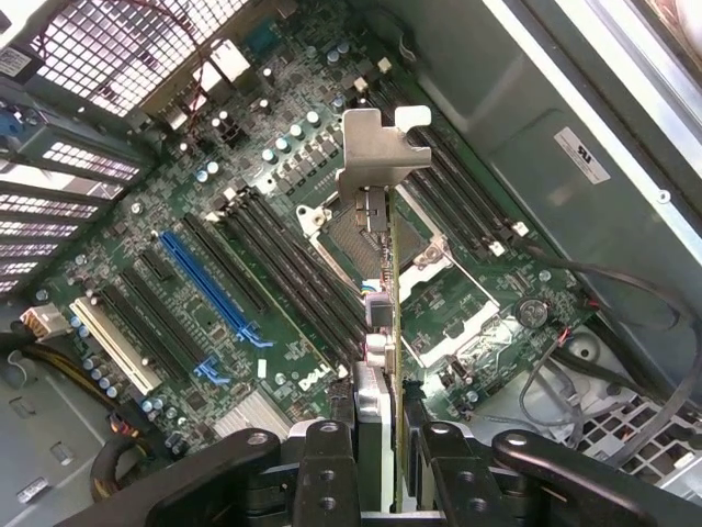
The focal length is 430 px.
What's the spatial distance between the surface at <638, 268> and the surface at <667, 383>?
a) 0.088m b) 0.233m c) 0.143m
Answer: c
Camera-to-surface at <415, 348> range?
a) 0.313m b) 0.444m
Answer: a
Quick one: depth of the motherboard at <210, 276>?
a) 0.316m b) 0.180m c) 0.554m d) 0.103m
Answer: a
